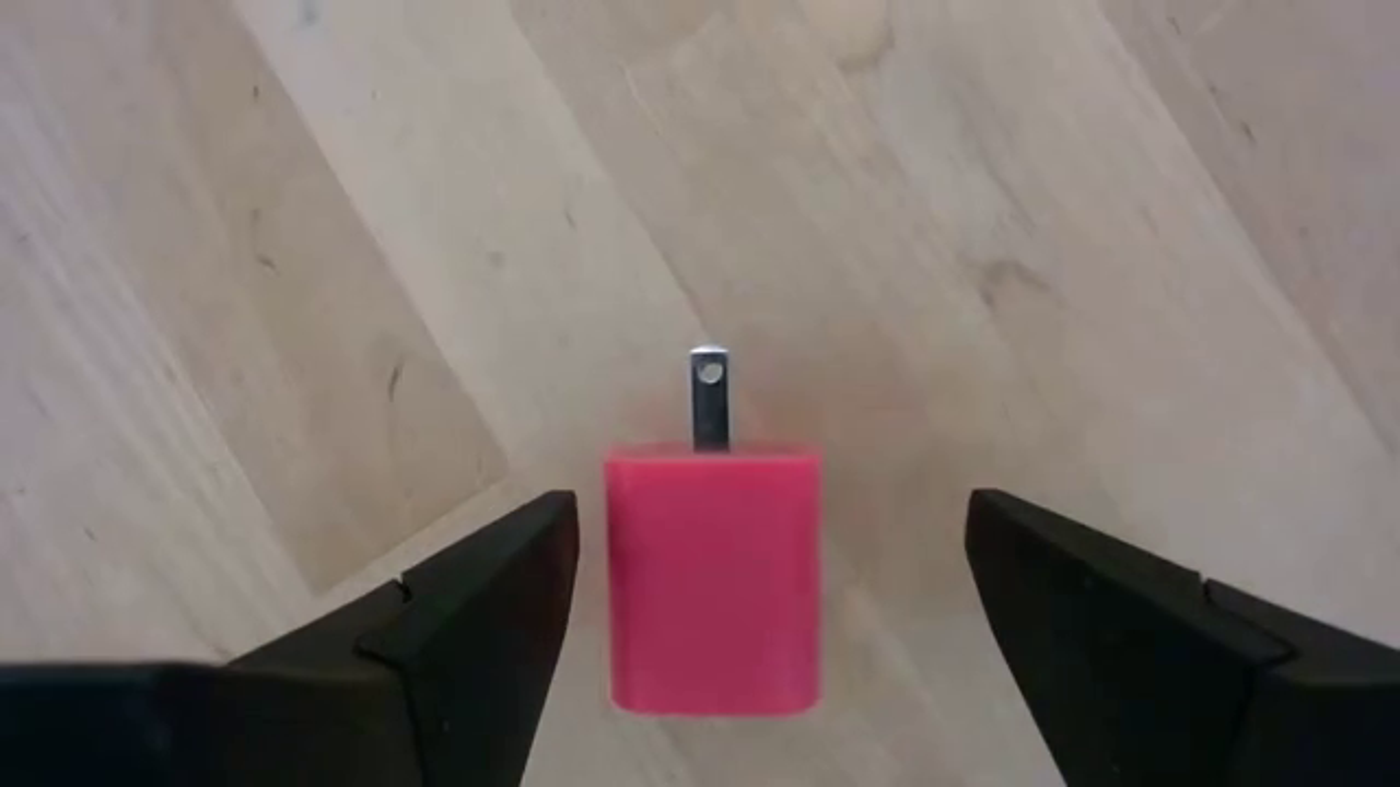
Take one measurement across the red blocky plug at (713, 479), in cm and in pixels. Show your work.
Physical span ≈ 5.6 cm
Opposite edges: (713, 346), (713, 715)
Span in the image = 715 − 346 = 369 px
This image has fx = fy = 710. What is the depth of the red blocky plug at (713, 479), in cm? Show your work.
Distance from the camera = focal length × physical span / span in the image = 710 × 5.6 / 369 = 10.8 cm
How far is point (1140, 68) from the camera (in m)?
0.13
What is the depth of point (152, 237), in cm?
14.6
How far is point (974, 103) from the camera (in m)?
0.14
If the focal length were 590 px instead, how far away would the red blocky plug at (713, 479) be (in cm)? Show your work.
Distance from the camera = focal length × physical span / span in the image = 590 × 5.6 / 369 = 9.0 cm
